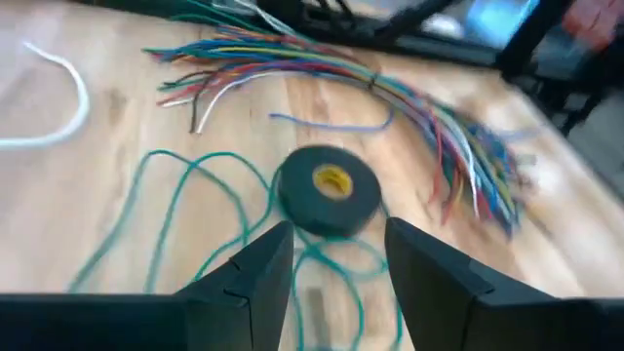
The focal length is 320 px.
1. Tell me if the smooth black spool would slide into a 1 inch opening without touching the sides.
No.
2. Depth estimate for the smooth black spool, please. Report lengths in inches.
I'd say 8.7 inches.
